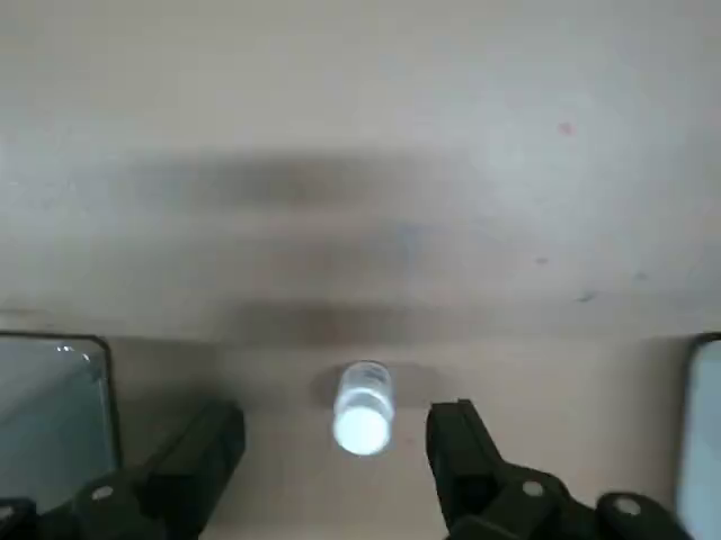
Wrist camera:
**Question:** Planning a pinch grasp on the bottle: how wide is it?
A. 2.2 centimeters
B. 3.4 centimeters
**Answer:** B

